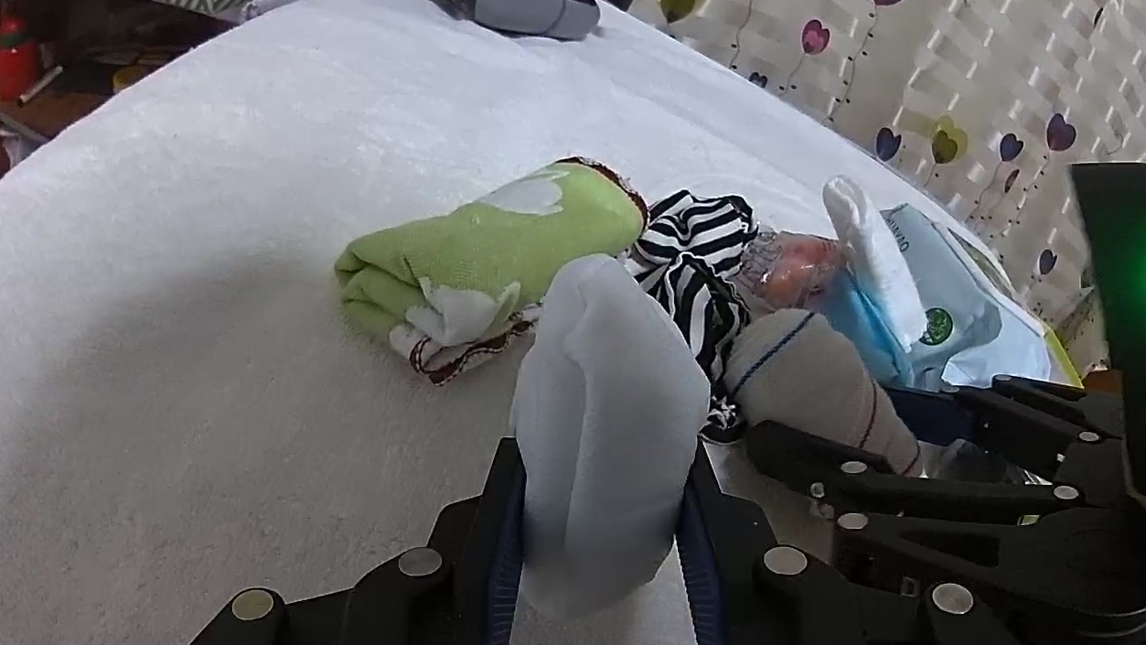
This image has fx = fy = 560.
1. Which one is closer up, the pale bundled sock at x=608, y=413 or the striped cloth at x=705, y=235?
the pale bundled sock
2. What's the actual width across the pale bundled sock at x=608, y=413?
35mm
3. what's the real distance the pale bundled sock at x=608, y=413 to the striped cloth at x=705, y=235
158mm
